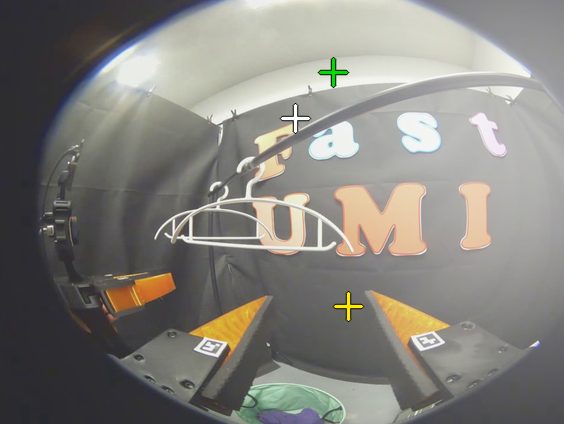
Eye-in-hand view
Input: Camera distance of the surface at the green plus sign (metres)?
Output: 1.289
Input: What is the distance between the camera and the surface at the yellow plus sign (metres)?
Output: 0.757
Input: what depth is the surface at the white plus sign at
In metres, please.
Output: 0.952
